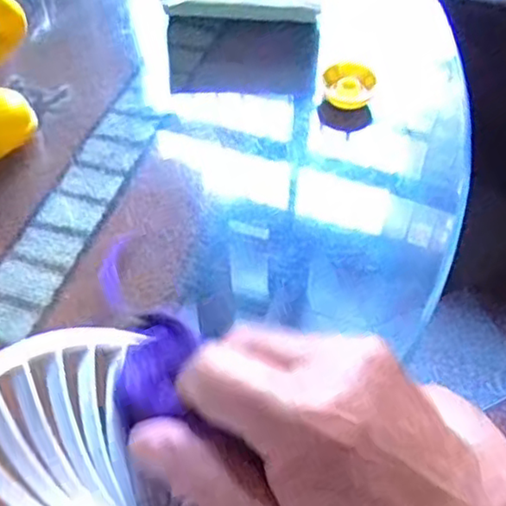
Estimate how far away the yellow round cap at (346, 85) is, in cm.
46.6
